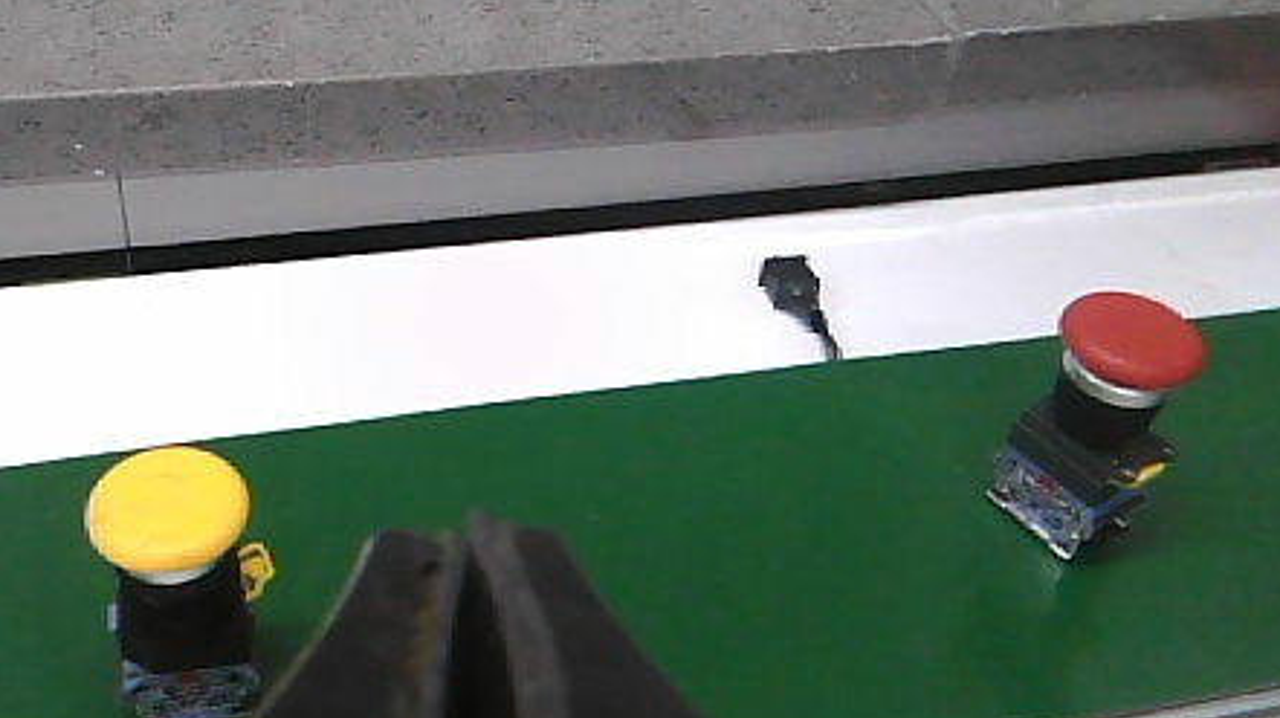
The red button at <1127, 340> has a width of 38 mm.
